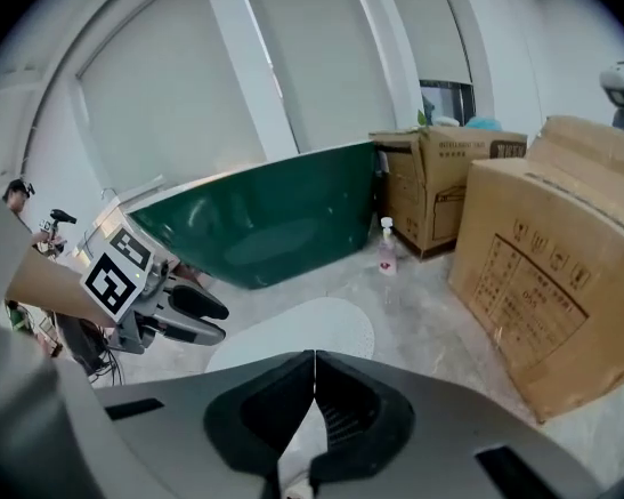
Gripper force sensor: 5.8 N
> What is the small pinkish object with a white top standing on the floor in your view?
It is a pump bottle.
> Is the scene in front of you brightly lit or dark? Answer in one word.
Bright
> Compute the depth of the surface at [233, 230] in camera coordinates. Measure in millimeters. Return JSON.
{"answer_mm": 635}
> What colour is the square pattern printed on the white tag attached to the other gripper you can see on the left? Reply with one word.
Black
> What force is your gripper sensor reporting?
5.8 N
